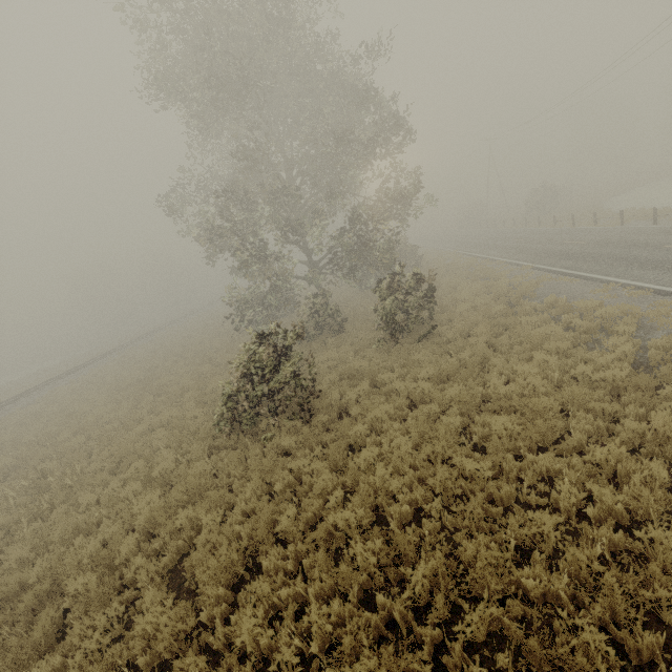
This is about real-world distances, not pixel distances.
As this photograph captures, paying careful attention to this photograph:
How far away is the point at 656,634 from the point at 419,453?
4.32 m

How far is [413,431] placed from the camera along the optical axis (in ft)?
25.9

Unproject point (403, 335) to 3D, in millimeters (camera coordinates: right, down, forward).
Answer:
(2951, -23, 14641)

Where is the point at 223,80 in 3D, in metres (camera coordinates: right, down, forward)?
(-5.61, -12.70, 16.69)

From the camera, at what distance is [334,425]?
9.32 m

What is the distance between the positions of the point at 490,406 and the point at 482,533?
11.3ft

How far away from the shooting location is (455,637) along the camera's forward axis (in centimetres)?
429

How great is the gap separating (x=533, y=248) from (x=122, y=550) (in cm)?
2602

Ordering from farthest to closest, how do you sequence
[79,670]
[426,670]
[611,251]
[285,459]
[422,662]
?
[611,251]
[285,459]
[79,670]
[422,662]
[426,670]

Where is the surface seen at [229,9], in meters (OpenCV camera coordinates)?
(-4.92, -15.05, 15.51)

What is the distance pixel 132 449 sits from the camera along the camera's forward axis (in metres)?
11.4

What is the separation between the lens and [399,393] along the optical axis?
1062cm

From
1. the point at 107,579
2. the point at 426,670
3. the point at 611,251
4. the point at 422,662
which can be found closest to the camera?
the point at 426,670

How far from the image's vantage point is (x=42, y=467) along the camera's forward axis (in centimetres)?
1205

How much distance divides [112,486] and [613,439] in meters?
12.2

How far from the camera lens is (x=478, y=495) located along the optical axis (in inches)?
213

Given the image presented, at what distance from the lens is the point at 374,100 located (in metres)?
18.0

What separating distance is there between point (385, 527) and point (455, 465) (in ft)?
6.61

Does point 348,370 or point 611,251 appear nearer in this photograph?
point 348,370

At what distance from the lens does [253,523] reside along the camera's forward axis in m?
6.78

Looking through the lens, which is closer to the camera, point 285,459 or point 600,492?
point 600,492

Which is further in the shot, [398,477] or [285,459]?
[285,459]
